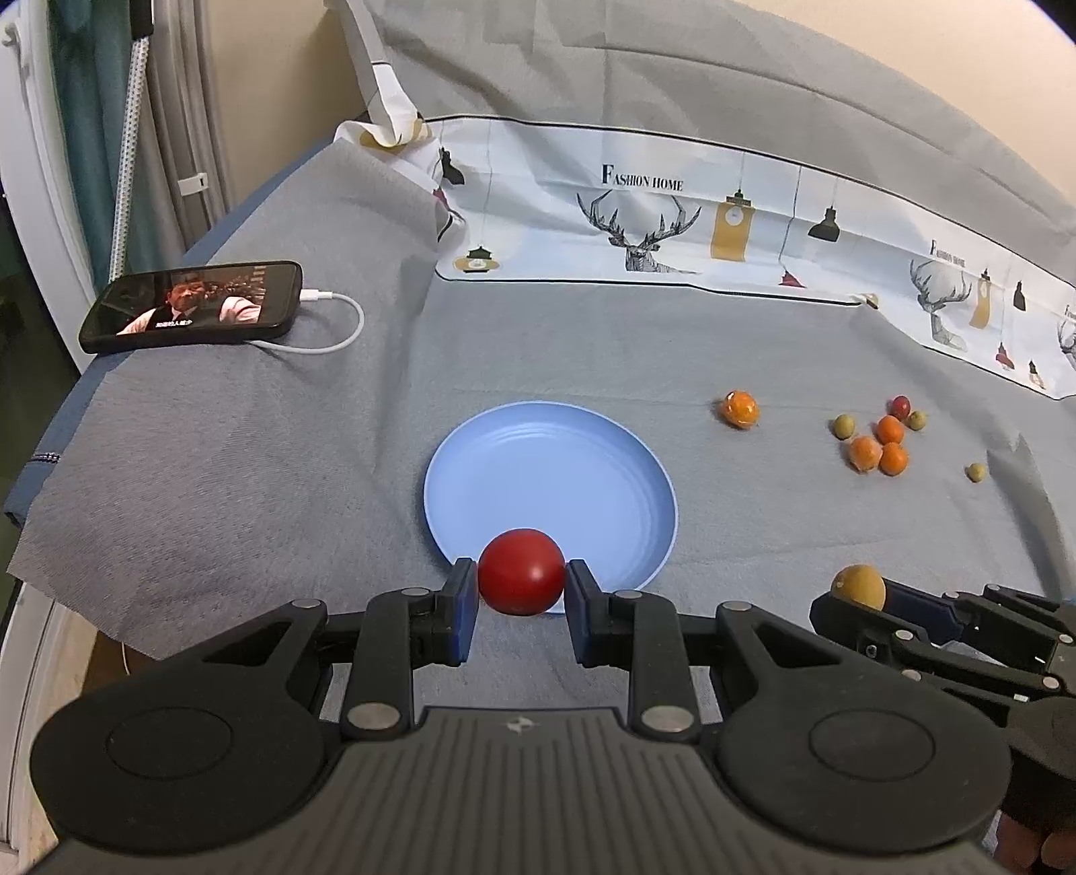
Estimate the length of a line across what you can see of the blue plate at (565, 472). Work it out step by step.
Physical size ≈ 20.4 cm
Edge pixels: (428, 467), (677, 514)
Size in pixels = √((677 - 428)² + (514 - 467)²) = 253 px
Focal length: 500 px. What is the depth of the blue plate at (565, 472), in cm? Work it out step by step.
Distance = focal length × physical size / size in pixels = 500 × 20.4 / 253 = 40.3 cm
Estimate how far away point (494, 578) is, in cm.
14.5
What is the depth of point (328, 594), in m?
0.27
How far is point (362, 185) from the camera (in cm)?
42.1
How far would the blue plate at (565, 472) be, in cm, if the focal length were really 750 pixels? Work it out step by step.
Distance = focal length × physical size / size in pixels = 750 × 20.4 / 253 = 60.5 cm
